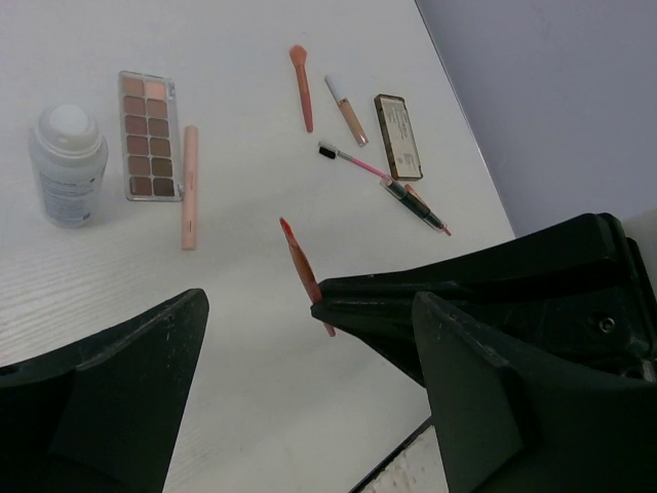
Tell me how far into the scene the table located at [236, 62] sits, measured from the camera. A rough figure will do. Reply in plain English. Somewhere near 47 cm.
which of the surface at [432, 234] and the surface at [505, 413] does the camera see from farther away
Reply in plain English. I think the surface at [432, 234].
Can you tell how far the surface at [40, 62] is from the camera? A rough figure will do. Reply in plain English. Somewhere near 36 cm.
